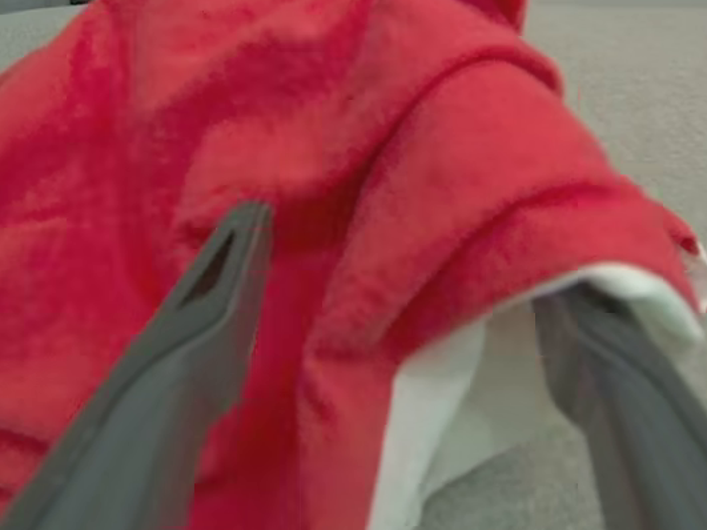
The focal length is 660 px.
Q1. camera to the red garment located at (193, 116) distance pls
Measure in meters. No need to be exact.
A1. 0.13 m or so.

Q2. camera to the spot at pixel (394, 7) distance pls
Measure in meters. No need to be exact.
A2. 0.11 m or so.

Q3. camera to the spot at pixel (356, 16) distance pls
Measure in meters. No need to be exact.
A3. 0.12 m or so.

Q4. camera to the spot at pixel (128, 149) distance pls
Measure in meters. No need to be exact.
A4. 0.14 m or so.

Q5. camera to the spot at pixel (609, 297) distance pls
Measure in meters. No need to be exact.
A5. 0.08 m or so.

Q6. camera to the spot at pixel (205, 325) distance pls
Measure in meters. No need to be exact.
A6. 0.08 m or so.

